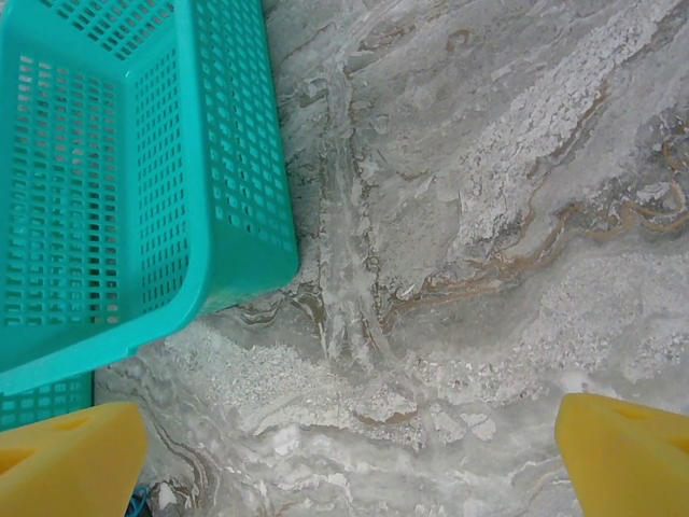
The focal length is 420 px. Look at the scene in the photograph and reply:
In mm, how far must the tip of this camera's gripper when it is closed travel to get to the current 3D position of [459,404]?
132

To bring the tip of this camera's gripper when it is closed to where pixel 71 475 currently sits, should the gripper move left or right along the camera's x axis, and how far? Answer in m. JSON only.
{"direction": "left", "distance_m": 0.048}

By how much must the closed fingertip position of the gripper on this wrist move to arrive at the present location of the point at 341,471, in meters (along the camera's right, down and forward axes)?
(-0.003, 0.085, 0.145)

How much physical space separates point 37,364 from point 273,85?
9.49 inches

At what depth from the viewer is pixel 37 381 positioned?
0.776ft

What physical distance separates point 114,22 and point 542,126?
15.70 inches

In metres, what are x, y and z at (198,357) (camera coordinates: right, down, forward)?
(-0.113, 0.075, 0.321)

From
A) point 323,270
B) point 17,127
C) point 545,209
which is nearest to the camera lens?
point 545,209

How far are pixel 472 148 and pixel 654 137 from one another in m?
0.079

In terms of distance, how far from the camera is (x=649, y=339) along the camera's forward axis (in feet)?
0.553

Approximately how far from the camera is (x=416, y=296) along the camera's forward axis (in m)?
0.228

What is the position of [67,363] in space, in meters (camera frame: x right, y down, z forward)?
(-0.147, 0.055, 0.219)

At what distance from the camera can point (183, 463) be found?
12.33 inches

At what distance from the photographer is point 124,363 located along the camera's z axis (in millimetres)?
376

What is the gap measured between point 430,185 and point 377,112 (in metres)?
0.063

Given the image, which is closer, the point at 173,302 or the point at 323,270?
the point at 173,302

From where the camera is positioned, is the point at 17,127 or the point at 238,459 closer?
the point at 238,459

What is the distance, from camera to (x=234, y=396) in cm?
29.4

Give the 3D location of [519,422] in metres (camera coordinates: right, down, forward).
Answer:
(0.079, 0.075, 0.191)

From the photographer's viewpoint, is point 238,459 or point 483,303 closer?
point 483,303

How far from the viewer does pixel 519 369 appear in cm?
19.4

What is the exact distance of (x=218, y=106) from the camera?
0.223m

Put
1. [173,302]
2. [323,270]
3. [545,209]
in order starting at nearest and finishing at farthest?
[173,302]
[545,209]
[323,270]

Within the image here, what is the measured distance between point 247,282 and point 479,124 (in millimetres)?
151

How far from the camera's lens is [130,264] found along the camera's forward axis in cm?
38.3

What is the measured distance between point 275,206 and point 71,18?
313 mm

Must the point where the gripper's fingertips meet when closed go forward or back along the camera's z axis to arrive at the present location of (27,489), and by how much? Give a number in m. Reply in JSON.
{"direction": "back", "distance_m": 0.031}
